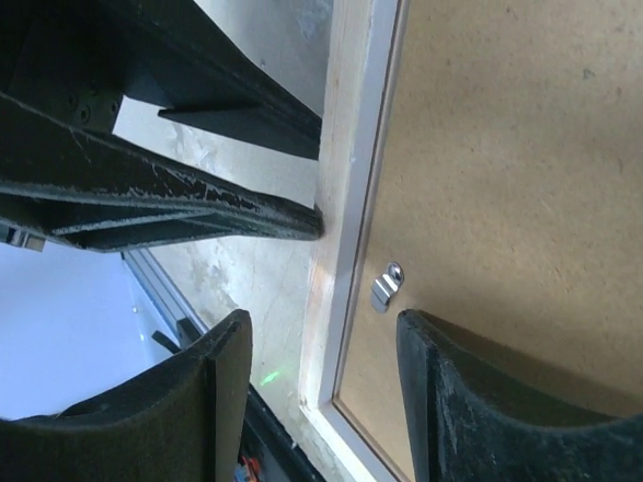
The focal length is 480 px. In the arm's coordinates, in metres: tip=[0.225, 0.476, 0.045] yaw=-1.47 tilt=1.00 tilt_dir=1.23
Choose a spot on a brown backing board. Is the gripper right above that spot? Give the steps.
Brown backing board: at (581, 216)
Spot straight below the gripper: (377, 297)
Error right in the image ≈ 0.057 m
Error up in the image ≈ 0.049 m
Image right, in the arm's axes = (cos(yaw), sin(yaw)) = (cos(-1.47), sin(-1.47)) = (0.101, -0.995)
Image up, in the arm's axes = (-sin(yaw), cos(yaw)) = (0.995, 0.101)
Move = error right × image right + error up × image up = 0.057 × (0.101, -0.995) + 0.049 × (0.995, 0.101) = (0.055, -0.052) m
Goal = tip + move = (0.225, 0.476) + (0.055, -0.052) = (0.280, 0.424) m
Length of the move = √(0.055² + (-0.052)²) = 0.076 m
Lined up (within 0.02 m)? 0.076 ≥ 0.02, so no
